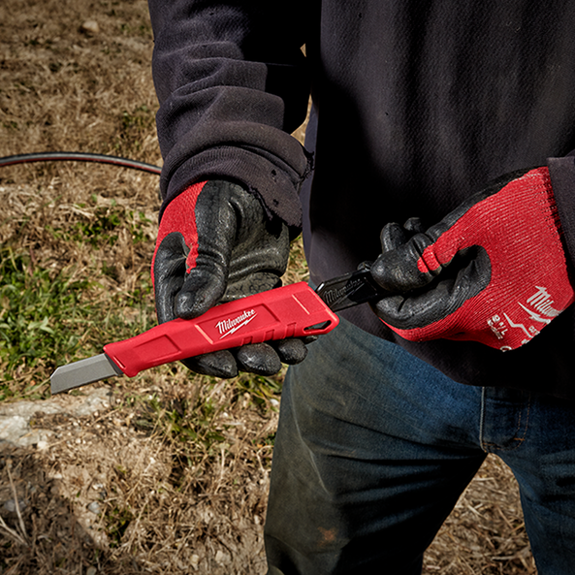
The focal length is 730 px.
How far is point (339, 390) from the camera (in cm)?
58.1
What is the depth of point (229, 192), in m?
0.50
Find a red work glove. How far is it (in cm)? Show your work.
Position in the image: (478, 269)
Opposite edges: (377, 313), (559, 232)
Span in pixels = sqrt((559 - 377)^2 + (313 - 232)^2) = 199 px
Physical span ≈ 13.1 cm
Depth = focal length * physical span / span in pixels = 730 * 13.1 / 199 = 48.1 cm
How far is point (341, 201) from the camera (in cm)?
55.6
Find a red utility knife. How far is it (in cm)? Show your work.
Position in the image: (225, 328)
Opposite edges: (50, 380), (376, 287)
Span in pixels = sqrt((376 - 50)^2 + (380 - 287)^2) = 339 px
Physical span ≈ 22.1 cm
Depth = focal length * physical span / span in pixels = 730 * 22.1 / 339 = 47.6 cm
